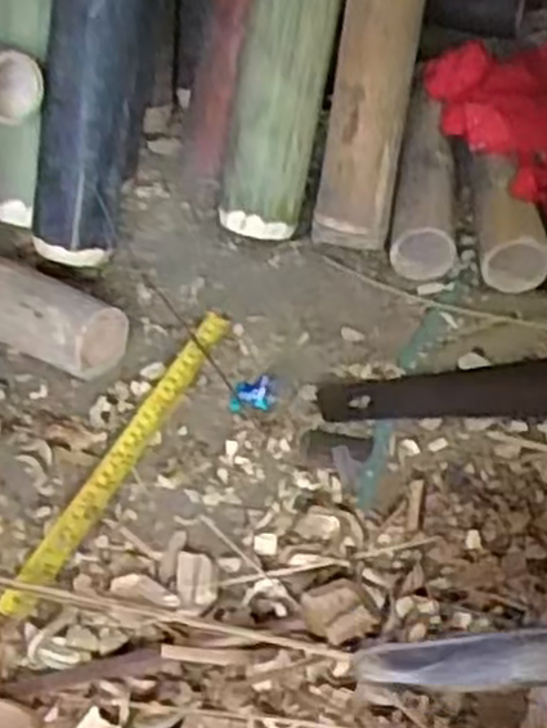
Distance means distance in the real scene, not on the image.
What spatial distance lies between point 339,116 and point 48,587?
42.4cm

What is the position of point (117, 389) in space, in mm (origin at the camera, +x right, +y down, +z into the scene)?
(-116, 19, 744)

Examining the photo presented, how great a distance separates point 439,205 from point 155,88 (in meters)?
0.305

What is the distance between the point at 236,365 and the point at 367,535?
0.653 feet

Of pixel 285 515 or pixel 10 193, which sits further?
pixel 10 193

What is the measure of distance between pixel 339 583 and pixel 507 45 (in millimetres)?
787

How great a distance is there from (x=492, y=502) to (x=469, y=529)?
0.029 meters

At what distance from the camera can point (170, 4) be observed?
2.971ft

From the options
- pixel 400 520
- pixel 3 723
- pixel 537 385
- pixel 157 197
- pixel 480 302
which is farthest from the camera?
pixel 157 197

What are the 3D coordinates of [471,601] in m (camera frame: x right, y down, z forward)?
(0.120, 0.144, 0.579)

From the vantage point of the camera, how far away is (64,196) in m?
0.799

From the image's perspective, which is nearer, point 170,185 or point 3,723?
point 3,723

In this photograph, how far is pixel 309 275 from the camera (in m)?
0.843

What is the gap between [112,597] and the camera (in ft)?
1.983

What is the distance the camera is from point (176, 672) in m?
0.566

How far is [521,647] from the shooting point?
37.3 cm

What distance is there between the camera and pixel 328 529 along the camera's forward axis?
24.83 inches

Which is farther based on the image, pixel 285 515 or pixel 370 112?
pixel 370 112

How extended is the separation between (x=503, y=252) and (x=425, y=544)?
0.272m

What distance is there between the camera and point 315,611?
0.580 m

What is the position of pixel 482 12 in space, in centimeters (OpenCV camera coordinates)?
(23.4, -39.3, 111.9)

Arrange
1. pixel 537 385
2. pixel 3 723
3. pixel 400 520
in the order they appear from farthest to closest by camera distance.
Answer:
pixel 537 385, pixel 400 520, pixel 3 723

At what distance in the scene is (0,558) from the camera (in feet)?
2.106
